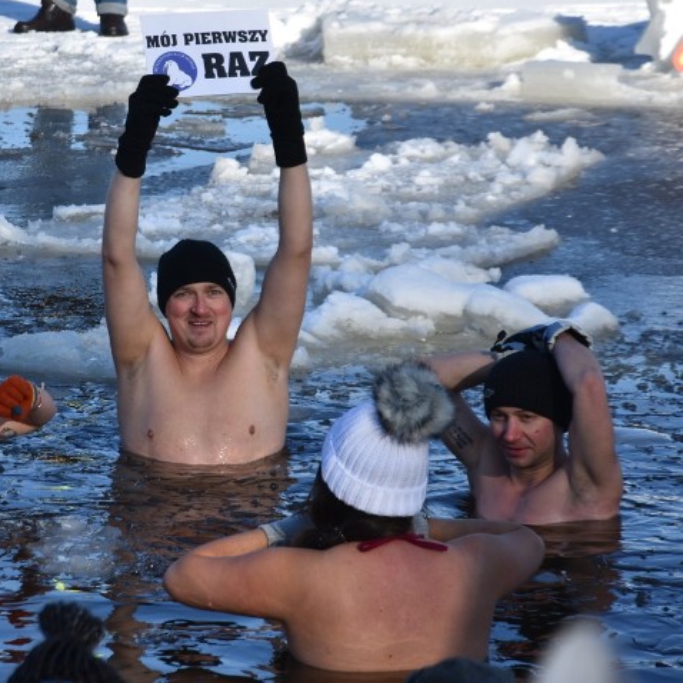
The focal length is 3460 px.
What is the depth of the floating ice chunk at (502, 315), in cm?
1289.1
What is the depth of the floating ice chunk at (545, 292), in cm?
1337.5
